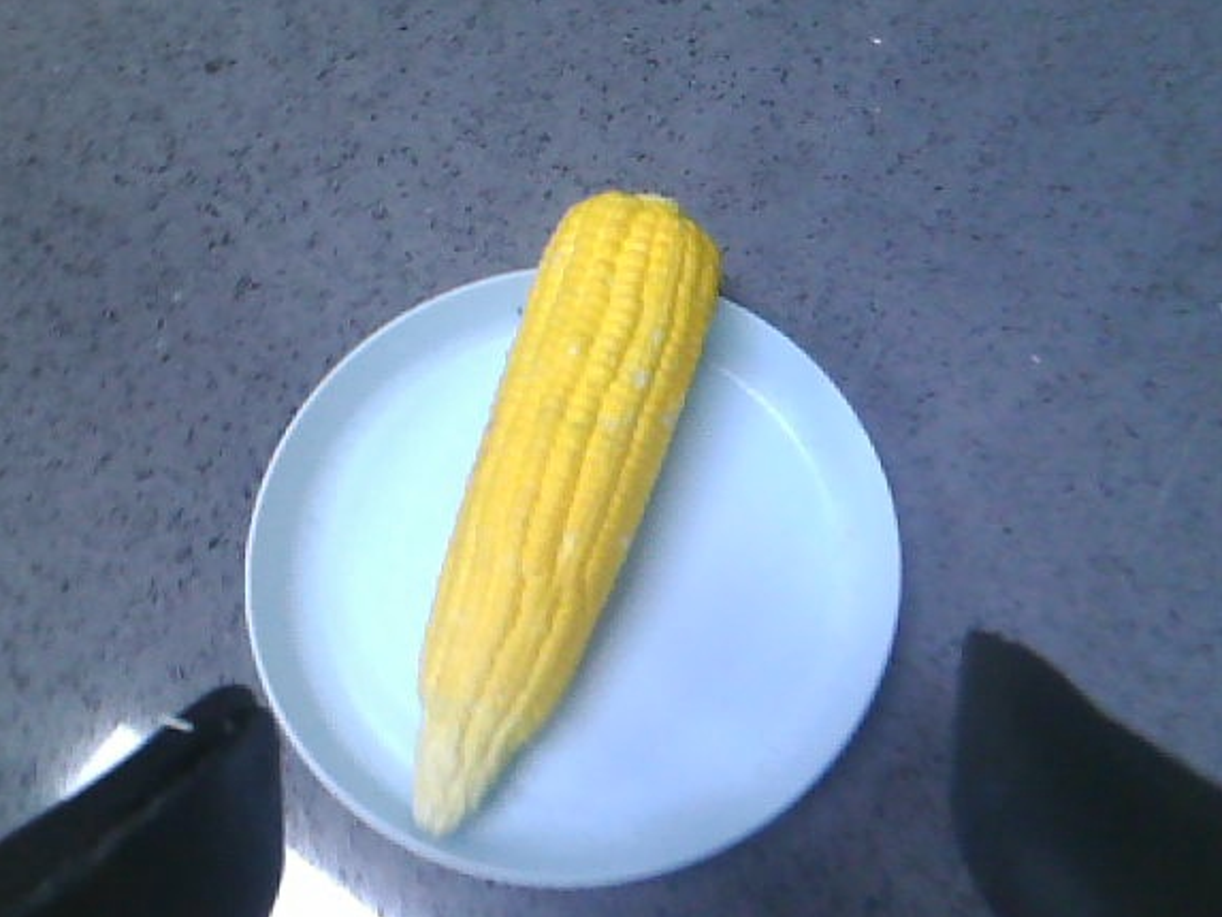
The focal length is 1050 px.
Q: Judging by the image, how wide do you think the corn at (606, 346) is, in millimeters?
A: roughly 45mm
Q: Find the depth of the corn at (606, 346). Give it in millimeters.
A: roughly 275mm
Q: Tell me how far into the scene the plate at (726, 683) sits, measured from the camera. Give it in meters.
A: roughly 0.299m
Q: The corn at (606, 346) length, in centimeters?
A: roughly 17.8cm
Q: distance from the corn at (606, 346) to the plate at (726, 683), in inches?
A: roughly 4.0in
